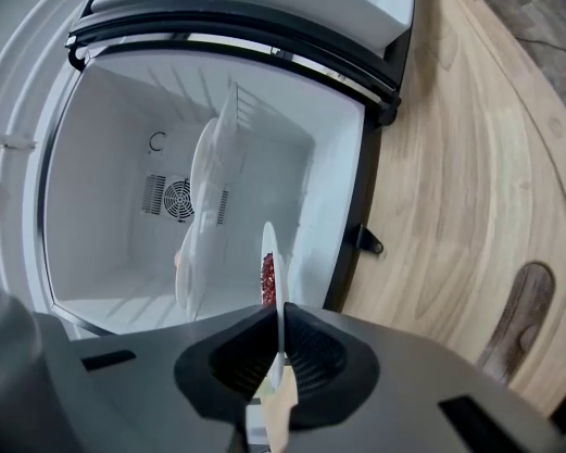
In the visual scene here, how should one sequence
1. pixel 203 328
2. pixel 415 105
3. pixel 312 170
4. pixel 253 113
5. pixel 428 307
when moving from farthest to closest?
pixel 312 170
pixel 253 113
pixel 415 105
pixel 428 307
pixel 203 328

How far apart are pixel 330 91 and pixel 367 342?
0.25m

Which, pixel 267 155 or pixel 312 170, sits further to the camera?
pixel 267 155

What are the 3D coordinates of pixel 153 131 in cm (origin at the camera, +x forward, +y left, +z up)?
(28.8, 29.8, 21.6)

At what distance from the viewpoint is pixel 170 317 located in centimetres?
21.1

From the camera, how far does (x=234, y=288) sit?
1.195 feet

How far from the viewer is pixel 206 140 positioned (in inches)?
6.83

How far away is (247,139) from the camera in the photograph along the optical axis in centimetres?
33.2

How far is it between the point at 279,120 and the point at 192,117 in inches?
7.18

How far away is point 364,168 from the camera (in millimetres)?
195

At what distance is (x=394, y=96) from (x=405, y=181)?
11.3 centimetres

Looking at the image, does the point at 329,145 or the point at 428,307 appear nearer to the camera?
the point at 428,307

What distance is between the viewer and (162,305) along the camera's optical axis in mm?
229

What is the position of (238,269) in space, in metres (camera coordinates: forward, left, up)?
(0.379, 0.106, -0.104)

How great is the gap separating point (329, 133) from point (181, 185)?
1.041ft

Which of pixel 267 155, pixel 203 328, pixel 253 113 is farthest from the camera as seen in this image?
pixel 267 155

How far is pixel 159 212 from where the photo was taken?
1.049ft

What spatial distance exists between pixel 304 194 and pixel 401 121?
205mm

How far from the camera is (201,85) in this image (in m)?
0.18

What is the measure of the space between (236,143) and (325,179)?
0.22 meters

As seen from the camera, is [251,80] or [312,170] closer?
[251,80]

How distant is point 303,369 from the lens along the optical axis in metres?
0.08

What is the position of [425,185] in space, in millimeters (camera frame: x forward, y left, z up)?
(139, -152, 43)
